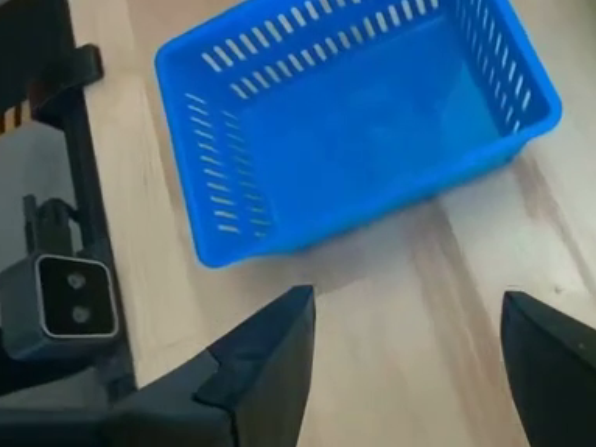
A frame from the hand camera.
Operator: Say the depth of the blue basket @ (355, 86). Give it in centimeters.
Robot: ~26.1 centimeters
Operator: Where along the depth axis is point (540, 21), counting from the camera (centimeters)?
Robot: ~23.2 centimeters
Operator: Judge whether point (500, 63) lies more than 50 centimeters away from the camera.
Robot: no
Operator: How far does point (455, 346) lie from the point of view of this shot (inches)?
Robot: ~8.6 inches
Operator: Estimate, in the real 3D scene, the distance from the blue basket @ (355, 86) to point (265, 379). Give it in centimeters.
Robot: ~21.6 centimeters
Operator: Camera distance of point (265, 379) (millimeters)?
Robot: ~69 millimeters
